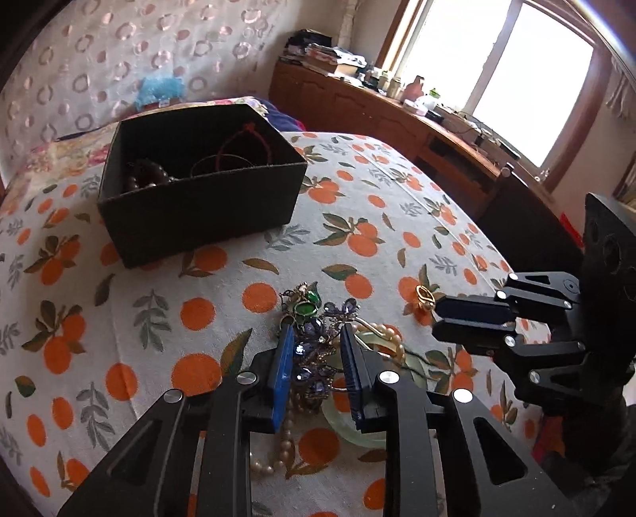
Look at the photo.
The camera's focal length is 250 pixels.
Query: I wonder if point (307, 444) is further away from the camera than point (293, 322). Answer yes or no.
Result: No.
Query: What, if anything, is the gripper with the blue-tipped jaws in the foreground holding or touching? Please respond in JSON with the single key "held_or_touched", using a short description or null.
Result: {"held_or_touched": "a cluster of beaded jewelry"}
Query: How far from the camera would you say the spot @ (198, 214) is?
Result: 12.7 cm.
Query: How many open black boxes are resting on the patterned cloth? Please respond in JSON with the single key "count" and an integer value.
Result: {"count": 1}
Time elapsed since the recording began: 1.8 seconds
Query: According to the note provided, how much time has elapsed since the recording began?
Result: 1.8 seconds
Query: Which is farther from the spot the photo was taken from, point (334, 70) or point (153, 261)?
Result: Point (334, 70).
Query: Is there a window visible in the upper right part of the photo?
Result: Yes, there is.
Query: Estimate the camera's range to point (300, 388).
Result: 11.2 cm.
